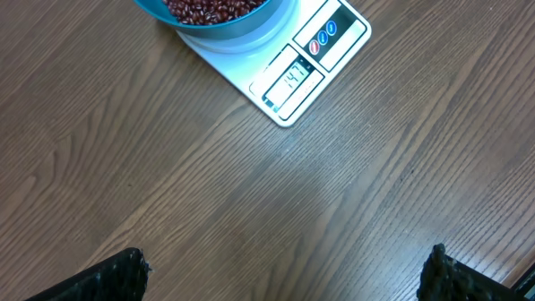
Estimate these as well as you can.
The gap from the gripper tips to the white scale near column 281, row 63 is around 0.267 meters.
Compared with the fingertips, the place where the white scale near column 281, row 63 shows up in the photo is higher.
